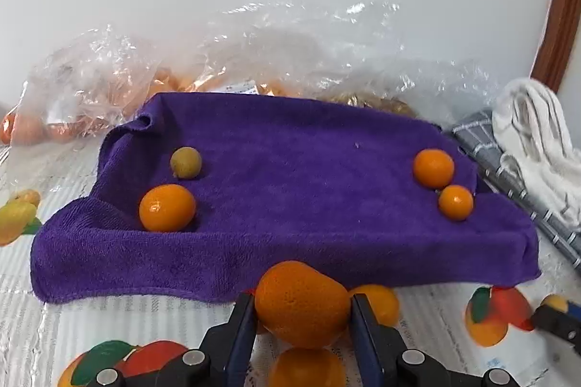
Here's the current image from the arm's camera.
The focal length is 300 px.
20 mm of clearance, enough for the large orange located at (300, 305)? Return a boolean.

false

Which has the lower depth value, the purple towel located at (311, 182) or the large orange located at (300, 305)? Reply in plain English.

The nearer one is the large orange.

